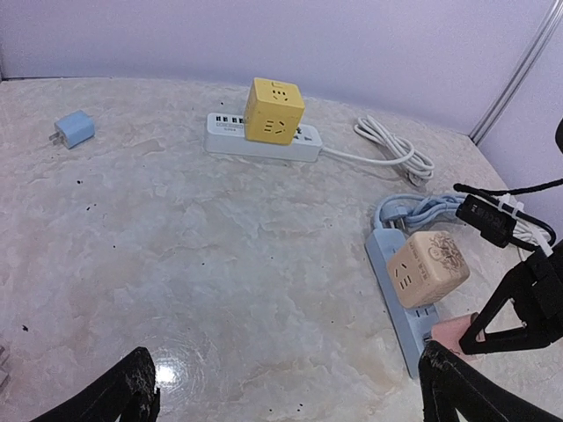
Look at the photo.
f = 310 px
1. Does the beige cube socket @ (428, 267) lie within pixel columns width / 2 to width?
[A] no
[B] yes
B
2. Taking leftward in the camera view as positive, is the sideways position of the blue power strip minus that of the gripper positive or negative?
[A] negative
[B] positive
A
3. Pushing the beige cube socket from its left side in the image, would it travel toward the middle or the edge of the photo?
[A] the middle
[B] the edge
B
